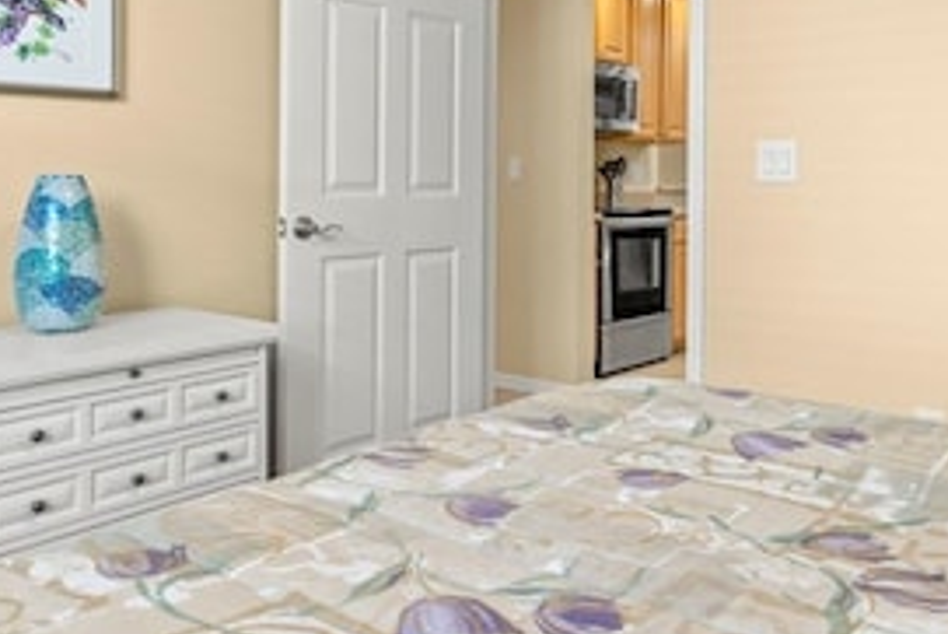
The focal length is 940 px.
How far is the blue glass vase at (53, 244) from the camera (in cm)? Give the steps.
Edges: (59, 173), (59, 333)
True size: about 38.1 cm
Size in the image = 333 - 173 = 160 px
Depth = focal length * true size / size in the image = 940 * 38.1 / 160 = 223.8 cm
